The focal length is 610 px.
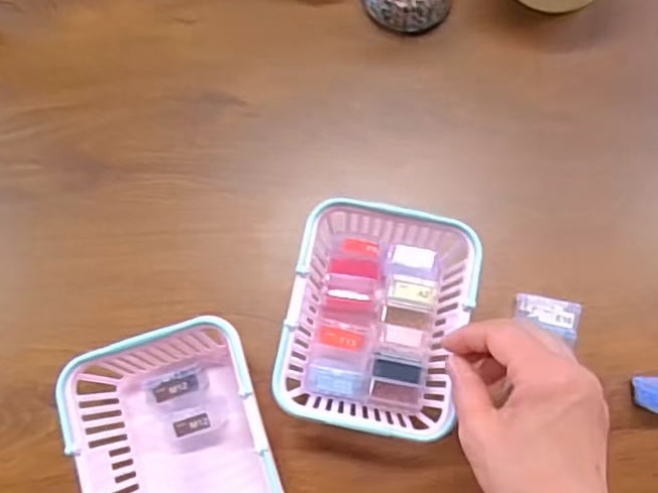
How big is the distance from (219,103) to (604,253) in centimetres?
36.7

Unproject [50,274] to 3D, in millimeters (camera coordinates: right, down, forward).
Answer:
(-242, 25, 534)

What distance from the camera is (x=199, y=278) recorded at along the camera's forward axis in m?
0.55

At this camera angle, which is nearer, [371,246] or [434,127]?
[371,246]

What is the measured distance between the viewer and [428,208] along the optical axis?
53.4 cm

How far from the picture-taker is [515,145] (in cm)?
55.0

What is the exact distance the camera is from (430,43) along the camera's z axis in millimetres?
566

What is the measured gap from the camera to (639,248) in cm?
52.4

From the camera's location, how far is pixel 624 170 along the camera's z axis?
541mm

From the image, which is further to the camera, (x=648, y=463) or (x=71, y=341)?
(x=71, y=341)

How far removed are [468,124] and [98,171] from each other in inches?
13.21

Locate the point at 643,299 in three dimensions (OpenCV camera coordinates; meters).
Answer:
(0.267, 0.045, 0.513)

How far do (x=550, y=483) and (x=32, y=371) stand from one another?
0.42m

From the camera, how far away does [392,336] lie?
1.505 feet

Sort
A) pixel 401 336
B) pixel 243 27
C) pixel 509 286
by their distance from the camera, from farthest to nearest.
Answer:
pixel 243 27 → pixel 509 286 → pixel 401 336

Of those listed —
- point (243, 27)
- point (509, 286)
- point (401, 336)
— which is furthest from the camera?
point (243, 27)

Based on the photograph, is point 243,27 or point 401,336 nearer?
point 401,336

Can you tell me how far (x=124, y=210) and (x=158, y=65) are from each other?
0.454 feet

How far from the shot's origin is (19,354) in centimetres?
51.7

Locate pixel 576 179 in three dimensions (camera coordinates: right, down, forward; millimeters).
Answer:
(222, -60, 542)

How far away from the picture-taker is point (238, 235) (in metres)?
0.55

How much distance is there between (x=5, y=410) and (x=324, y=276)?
11.08 inches

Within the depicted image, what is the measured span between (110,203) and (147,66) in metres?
0.13
